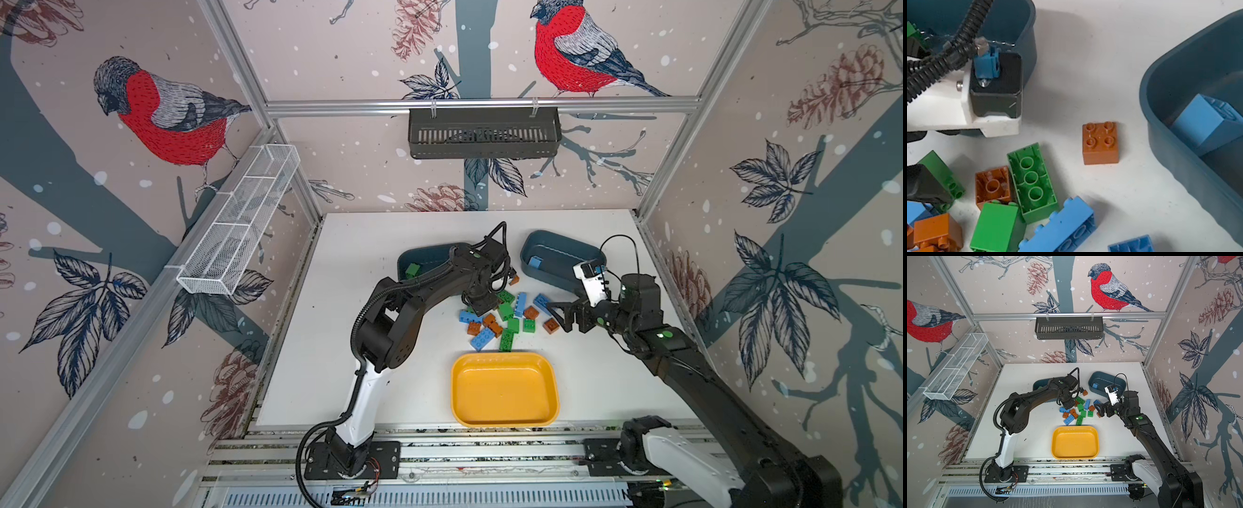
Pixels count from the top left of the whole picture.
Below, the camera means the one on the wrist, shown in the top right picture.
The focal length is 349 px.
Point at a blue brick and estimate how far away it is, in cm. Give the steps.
Position in the image: (1210, 122)
Edge pixels: (1187, 104), (1227, 143)
Apparent size = √((1227 - 1187)² + (143 - 104)²) = 56 px
True size ≈ 4.7 cm
Distance from the camera = focal length × true size / apparent size = 349 × 4.7 / 56 = 29.3 cm
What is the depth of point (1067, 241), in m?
0.274
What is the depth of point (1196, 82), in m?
0.325
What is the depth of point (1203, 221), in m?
0.278
